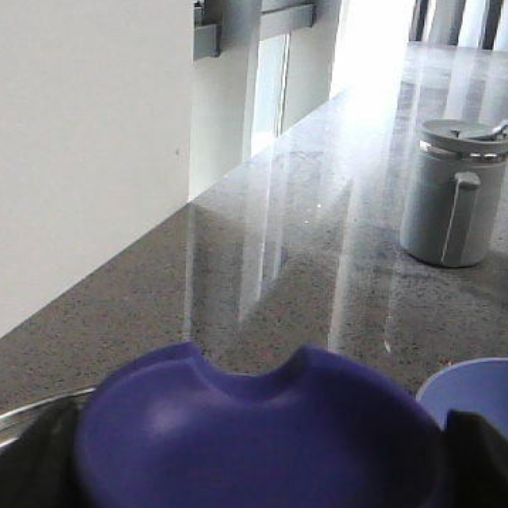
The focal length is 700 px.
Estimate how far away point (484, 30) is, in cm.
214.8
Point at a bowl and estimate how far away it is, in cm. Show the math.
Pixel: (287, 486)
Edges: (77, 471), (446, 480)
Span in pixels = √((446 - 77)² + (480 - 471)²) = 369 px
Actual span ≈ 5.0 cm
Depth = focal length × actual span / span in pixels = 700 × 5.0 / 369 = 9.5 cm
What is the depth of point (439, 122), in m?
0.683
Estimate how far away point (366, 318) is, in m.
0.561
